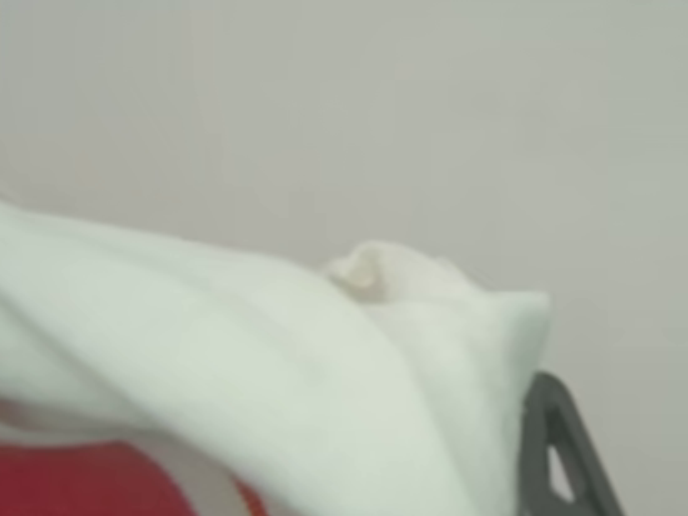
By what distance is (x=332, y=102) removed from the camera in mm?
333

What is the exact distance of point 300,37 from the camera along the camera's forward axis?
0.329m

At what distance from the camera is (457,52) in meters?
0.320

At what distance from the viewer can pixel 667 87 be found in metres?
0.307

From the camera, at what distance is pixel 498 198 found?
1.090 ft

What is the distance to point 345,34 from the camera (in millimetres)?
326

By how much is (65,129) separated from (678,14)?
9.59 inches

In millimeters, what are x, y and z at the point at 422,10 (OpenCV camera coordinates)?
(30, -93, 318)

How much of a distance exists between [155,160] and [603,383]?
0.694 ft

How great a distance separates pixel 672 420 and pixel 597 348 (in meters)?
0.051

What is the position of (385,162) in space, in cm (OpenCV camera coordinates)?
(1.7, -3.8, 33.6)

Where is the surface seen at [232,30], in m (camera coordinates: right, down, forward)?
(-0.041, -0.086, 0.332)

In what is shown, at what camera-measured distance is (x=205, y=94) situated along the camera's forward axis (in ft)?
1.117

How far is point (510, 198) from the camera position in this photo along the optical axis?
0.331 metres

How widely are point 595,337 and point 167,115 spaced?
198mm

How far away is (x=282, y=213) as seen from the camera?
0.349m
